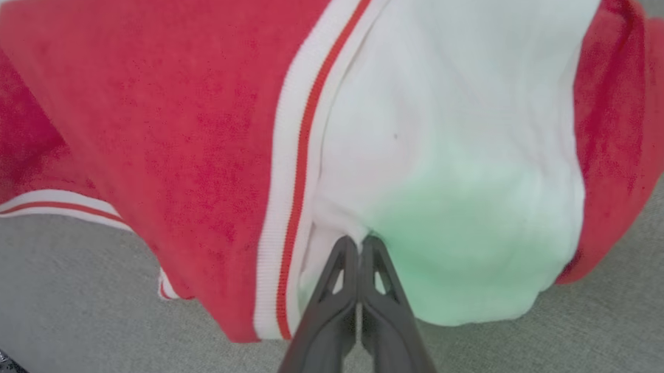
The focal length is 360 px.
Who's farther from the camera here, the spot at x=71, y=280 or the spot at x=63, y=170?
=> The spot at x=71, y=280
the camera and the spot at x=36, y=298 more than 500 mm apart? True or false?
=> False
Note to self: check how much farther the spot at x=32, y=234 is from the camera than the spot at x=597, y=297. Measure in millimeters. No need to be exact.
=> 50 mm
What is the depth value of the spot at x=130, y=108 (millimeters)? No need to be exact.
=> 124 mm
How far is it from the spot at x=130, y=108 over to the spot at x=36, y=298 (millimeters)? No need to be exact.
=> 147 mm
